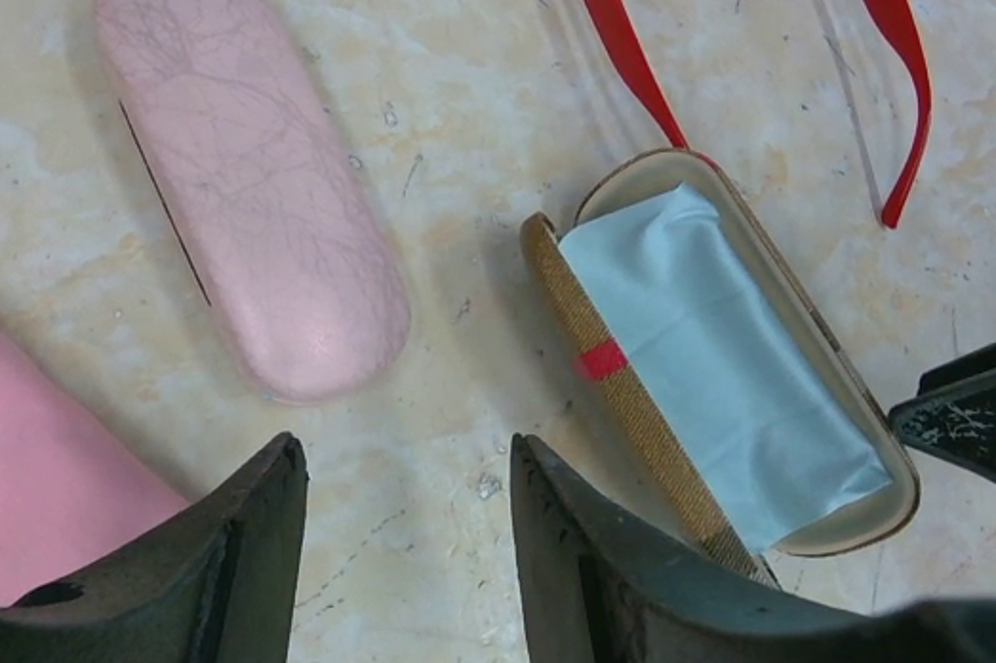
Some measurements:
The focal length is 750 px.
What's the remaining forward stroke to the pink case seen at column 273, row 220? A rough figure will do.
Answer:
About 10 cm.
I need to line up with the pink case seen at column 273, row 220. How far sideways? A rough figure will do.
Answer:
From here, 4 cm left.
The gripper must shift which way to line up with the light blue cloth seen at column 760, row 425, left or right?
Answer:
Going by the photo, right.
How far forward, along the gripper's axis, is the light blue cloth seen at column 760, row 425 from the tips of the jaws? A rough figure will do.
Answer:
8 cm forward.
